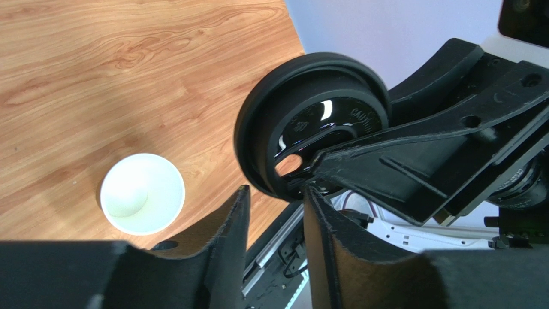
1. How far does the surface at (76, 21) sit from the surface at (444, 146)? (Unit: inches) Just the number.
16.9
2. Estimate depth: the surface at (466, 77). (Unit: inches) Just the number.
6.6
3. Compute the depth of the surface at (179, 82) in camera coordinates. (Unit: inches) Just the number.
17.3
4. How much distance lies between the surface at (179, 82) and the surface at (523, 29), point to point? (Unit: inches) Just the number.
16.2
